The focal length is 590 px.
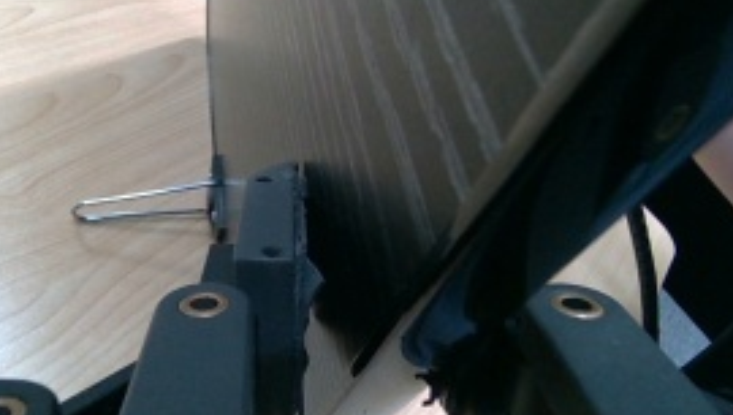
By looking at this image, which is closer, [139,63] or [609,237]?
[139,63]

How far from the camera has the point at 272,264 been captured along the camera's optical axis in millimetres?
83

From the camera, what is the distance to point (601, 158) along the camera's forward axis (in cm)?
5.2

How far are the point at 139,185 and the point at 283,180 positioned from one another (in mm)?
212

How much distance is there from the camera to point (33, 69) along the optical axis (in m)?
0.301

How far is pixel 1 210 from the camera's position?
253 millimetres

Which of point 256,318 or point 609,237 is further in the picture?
point 609,237

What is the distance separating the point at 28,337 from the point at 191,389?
214mm

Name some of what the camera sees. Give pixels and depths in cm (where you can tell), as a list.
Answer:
- board (370,55): 8.2 cm
- wire clip (147,202)

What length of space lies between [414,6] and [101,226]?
24.9cm

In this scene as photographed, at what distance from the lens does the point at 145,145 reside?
1.036 ft

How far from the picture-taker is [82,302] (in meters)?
0.251

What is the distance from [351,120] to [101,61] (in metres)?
0.296

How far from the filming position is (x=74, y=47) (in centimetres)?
32.5

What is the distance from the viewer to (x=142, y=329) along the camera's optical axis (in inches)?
10.26

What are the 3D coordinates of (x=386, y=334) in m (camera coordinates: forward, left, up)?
(0.077, -0.002, -0.016)

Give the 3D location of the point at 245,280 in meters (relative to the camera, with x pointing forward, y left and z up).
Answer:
(0.083, 0.017, -0.010)

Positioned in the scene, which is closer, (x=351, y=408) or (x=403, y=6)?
(x=403, y=6)
